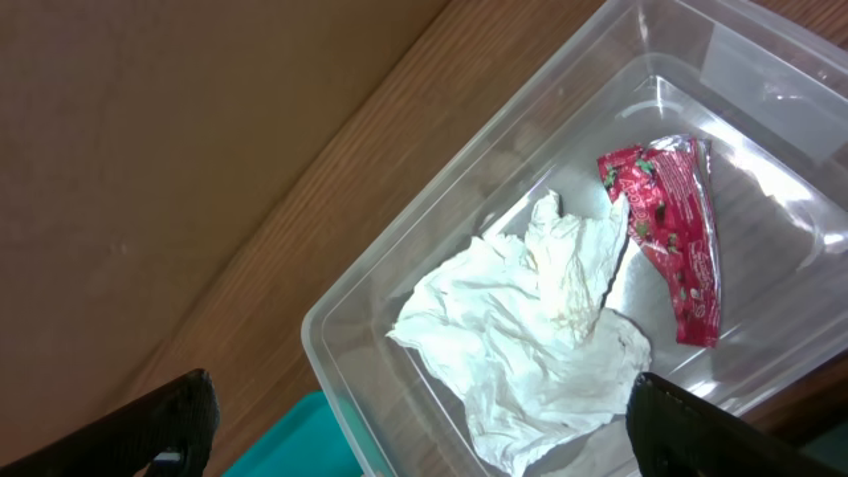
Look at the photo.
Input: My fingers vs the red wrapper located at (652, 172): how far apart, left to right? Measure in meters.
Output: 0.153 meters right.
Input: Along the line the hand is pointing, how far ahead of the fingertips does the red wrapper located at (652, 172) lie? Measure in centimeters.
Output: 20.5 centimeters.
